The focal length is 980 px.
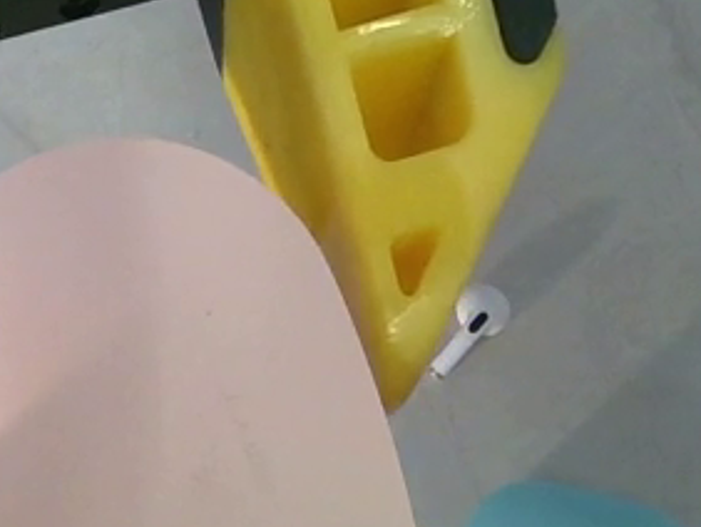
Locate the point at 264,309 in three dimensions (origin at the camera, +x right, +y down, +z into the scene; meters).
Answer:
(-0.007, 0.004, 0.083)

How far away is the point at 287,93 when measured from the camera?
0.100m

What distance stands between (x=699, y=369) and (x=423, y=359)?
0.241 m

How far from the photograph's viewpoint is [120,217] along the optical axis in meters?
0.082

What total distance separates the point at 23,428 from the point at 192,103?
0.982 ft

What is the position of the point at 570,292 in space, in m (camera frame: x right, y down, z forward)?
(0.068, 0.009, 0.327)

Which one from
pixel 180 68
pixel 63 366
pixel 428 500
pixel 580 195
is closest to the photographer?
pixel 63 366

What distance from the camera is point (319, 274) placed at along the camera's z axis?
0.085 meters

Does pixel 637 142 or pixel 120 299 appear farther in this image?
pixel 637 142

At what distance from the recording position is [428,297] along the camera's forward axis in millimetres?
94

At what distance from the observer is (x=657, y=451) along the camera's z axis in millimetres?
303

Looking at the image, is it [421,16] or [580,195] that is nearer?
[421,16]

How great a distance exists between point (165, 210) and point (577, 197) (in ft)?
0.909

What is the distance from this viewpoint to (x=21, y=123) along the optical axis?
0.363 meters

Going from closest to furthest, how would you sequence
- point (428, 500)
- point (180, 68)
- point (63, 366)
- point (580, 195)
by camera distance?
point (63, 366) → point (428, 500) → point (580, 195) → point (180, 68)

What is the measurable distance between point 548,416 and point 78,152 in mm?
246

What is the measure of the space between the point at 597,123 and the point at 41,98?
0.206m

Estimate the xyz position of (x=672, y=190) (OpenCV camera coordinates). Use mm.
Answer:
(104, -25, 346)

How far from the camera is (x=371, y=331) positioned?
9.6 cm

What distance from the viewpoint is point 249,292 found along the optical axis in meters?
0.083

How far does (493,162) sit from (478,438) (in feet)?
0.717

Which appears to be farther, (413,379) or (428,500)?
(428,500)

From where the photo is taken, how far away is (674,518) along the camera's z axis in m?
0.294
